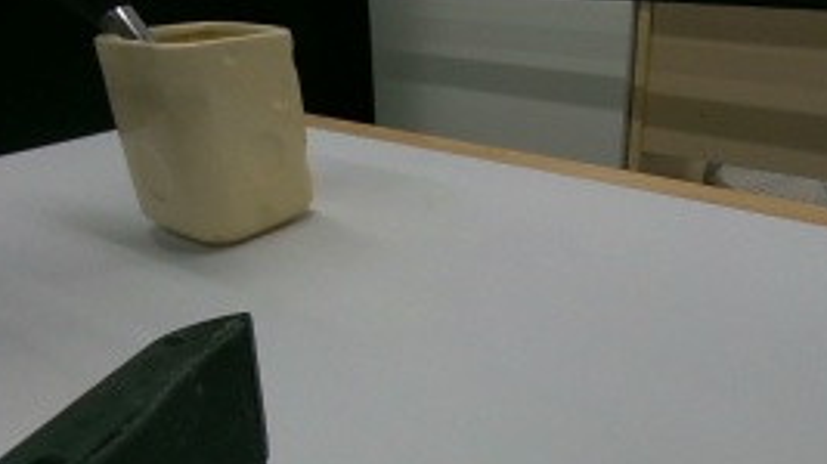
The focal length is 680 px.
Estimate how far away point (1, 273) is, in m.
0.348
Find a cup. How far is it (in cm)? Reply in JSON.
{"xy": [212, 125], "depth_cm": 34.6}
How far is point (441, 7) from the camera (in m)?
1.633
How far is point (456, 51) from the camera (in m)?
1.660
